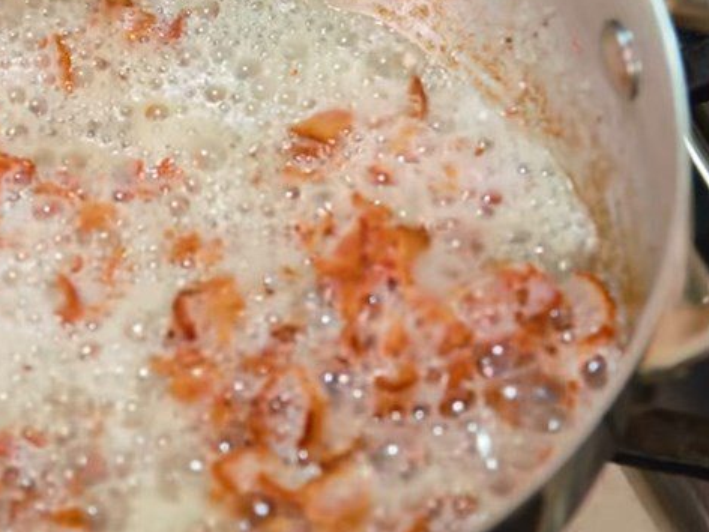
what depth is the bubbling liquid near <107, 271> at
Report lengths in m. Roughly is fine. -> 0.49
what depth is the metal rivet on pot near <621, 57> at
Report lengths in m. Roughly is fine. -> 0.46
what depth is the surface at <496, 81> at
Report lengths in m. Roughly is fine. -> 0.51
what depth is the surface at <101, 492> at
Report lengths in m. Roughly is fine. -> 0.46
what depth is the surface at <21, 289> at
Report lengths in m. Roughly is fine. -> 0.48
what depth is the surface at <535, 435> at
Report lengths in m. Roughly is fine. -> 0.46
